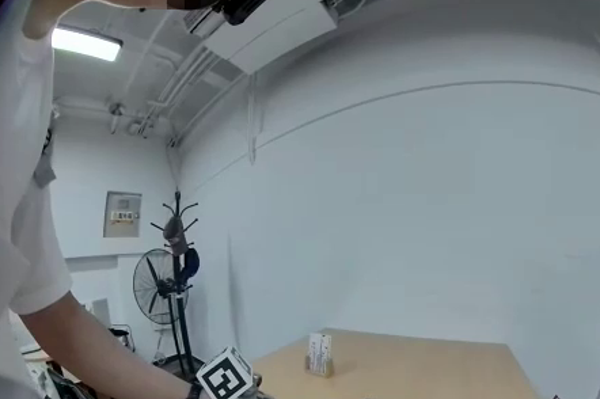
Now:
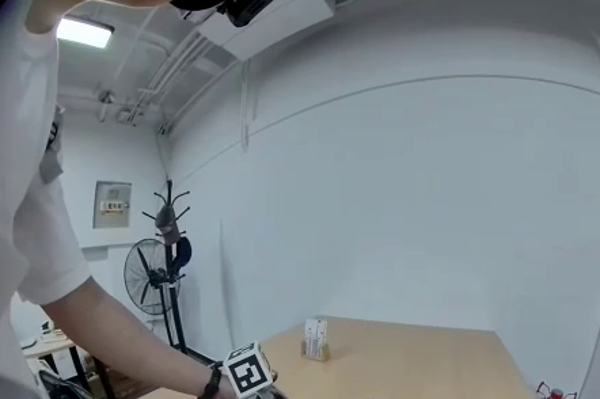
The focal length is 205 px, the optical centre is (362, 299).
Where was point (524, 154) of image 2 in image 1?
[532, 159]
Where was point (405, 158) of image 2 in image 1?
[410, 167]
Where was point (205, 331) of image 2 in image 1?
[212, 342]
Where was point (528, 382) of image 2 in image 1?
[541, 395]
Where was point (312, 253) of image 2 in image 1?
[319, 265]
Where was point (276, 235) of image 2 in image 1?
[282, 247]
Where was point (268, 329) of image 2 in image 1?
[273, 342]
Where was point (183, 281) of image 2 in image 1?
[191, 292]
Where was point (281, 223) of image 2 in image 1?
[288, 235]
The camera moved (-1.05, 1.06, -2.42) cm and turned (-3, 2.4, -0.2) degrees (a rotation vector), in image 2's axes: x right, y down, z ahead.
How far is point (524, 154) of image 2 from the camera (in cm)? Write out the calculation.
Match in image 1: (532, 159)
Lens distortion: too large to triangulate
Depth by eye ≈ 71.0 cm
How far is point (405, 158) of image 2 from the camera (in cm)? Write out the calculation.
Match in image 1: (410, 167)
Lens distortion: too large to triangulate
Depth by eye ≈ 92.6 cm
